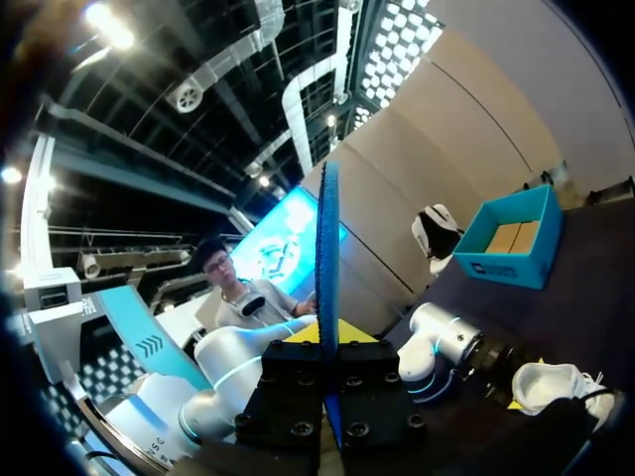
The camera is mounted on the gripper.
The distance separating the surface at <467, 324> and the surface at <496, 264> is roughly 0.24 m.
The surface at <467, 324> lies at roughly 0.38 m from the camera.
In the depth comparison of the surface at <349, 313> and the surface at <496, 264>, the closer one is the surface at <496, 264>.
From the viewpoint of this photo, the surface at <472, 181> is 2.03 m away.
From the viewpoint of this photo, the surface at <340, 181> is 2.03 m away.
Checking the surface at <293, 276> against the surface at <191, 146>, the farther from the camera turns out to be the surface at <191, 146>.
